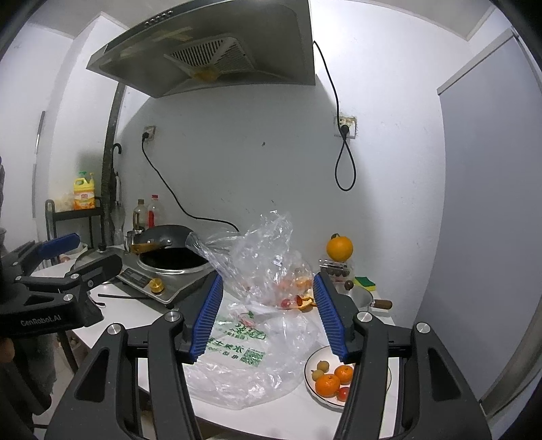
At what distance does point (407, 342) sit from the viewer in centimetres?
5.5

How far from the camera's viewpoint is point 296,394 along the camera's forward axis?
0.275 meters

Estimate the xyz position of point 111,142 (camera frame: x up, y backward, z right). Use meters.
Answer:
(0.484, -0.943, -0.953)

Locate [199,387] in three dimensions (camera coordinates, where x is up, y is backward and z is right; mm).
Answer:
(-292, -265, -119)

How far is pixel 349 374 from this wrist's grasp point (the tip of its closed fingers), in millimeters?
320

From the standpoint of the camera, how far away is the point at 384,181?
0.735 meters

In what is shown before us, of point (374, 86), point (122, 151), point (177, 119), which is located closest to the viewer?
point (374, 86)

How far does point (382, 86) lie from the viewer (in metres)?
0.676

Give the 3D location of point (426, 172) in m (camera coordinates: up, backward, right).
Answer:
(0.207, -0.680, 0.679)

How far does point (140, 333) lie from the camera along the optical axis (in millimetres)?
61

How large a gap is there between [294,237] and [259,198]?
21.4cm

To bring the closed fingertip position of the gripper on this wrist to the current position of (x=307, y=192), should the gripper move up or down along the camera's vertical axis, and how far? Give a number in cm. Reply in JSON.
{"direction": "up", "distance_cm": 15.2}

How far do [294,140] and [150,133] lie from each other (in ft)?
2.567

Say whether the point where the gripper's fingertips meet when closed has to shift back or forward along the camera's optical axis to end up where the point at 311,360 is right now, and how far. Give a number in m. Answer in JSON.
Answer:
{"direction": "forward", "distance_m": 0.210}

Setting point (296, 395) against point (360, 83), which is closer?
point (296, 395)

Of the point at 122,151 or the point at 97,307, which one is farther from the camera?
the point at 122,151

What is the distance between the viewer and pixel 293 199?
829 millimetres

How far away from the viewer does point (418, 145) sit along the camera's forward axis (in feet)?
2.215

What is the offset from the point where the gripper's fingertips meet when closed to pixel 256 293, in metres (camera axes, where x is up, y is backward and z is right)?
(-0.164, -0.430, -0.031)

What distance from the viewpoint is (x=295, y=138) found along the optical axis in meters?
0.798

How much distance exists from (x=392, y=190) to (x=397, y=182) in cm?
4.1

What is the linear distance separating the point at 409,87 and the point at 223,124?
90.0 centimetres

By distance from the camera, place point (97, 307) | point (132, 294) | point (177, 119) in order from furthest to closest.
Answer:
point (177, 119)
point (132, 294)
point (97, 307)

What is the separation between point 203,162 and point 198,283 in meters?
0.553

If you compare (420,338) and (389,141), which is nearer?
(420,338)

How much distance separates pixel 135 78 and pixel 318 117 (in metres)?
0.896

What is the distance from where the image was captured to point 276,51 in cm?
55.6
